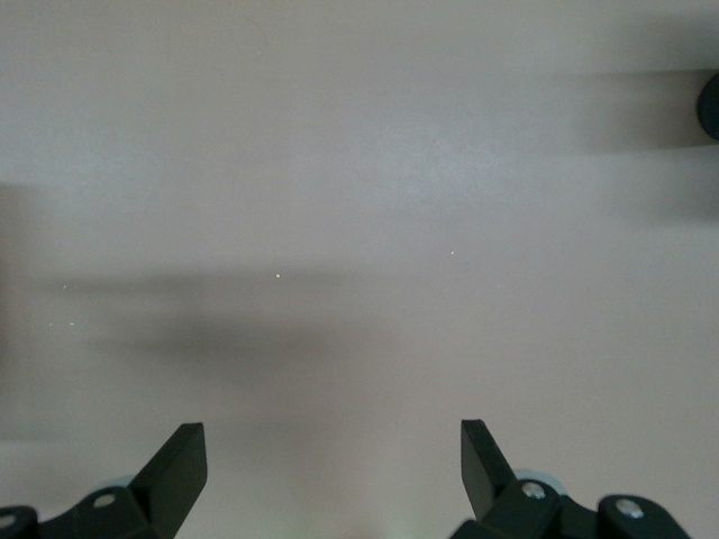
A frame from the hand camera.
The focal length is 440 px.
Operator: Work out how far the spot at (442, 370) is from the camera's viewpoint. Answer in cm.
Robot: 63cm
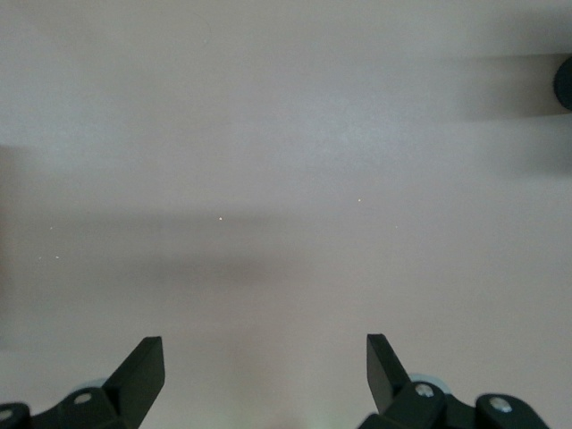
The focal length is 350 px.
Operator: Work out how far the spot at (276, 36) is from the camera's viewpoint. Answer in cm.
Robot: 57cm
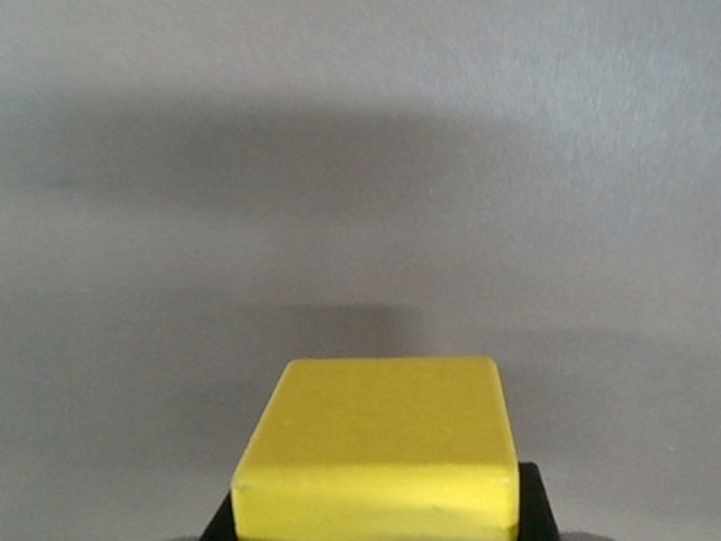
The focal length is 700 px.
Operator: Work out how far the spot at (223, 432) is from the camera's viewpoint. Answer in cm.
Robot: 23cm
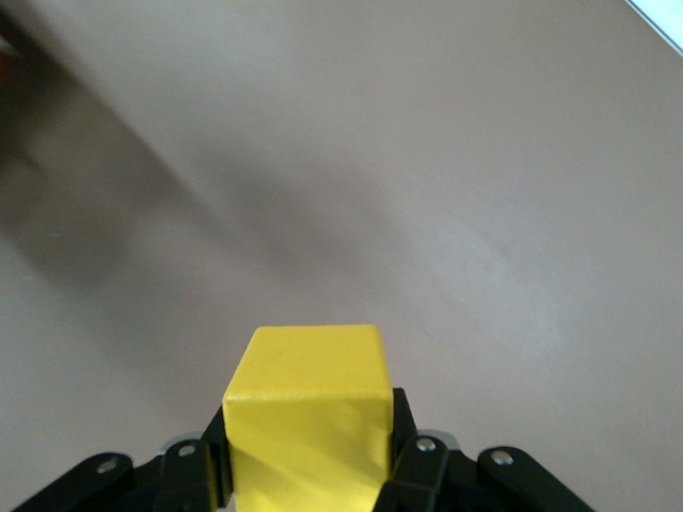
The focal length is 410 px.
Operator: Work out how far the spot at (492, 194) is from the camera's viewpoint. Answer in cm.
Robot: 37cm
